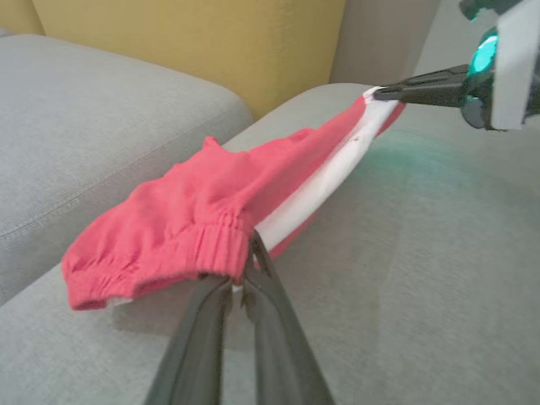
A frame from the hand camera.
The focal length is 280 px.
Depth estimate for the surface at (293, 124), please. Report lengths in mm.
400 millimetres
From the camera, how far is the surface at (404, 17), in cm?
70.0 centimetres
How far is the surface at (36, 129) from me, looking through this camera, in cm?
39.0 centimetres
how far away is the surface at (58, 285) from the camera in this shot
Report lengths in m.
0.193 metres
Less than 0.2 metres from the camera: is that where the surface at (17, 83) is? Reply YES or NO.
NO
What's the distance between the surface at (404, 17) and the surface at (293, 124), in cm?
53.1 centimetres
